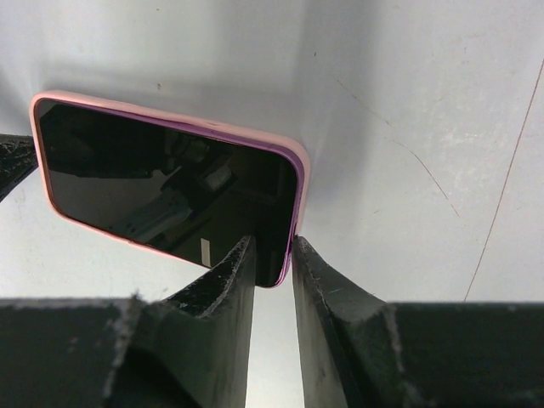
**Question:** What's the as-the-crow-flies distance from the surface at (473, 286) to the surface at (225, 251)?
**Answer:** Straight line: 0.121 meters.

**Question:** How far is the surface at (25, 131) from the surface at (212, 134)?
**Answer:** Somewhere around 0.138 meters.

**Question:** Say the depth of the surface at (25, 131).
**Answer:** I'd say 0.207 meters.

